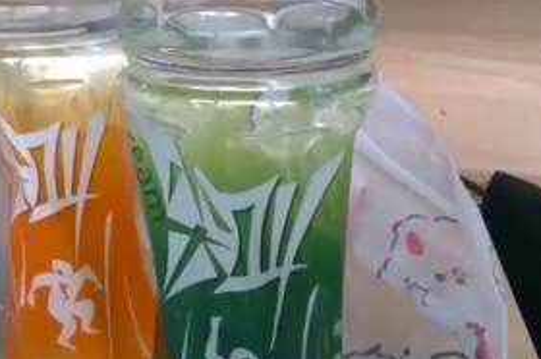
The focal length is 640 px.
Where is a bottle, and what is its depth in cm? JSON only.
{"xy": [248, 8], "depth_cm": 14.0}
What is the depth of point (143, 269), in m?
0.252
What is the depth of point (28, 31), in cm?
19.6
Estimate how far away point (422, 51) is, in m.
0.468
